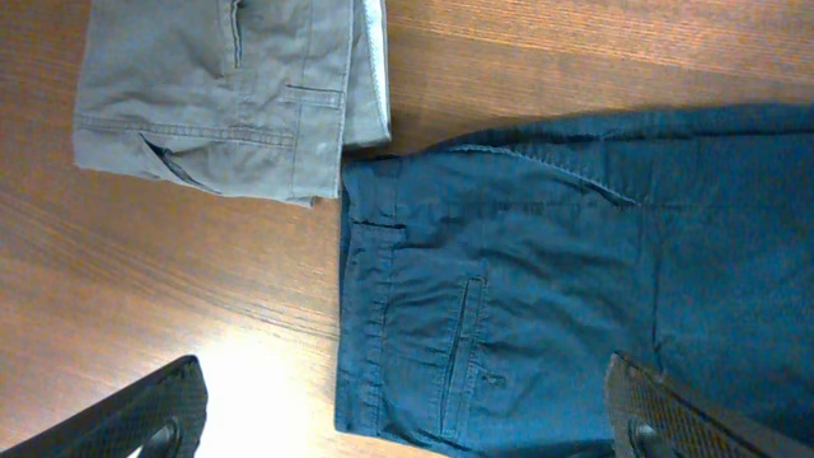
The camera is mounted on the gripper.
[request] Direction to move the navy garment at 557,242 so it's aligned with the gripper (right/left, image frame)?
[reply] Left.
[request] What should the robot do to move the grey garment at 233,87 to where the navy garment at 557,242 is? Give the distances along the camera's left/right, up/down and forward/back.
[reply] Right by 251 mm, down by 122 mm, back by 9 mm.
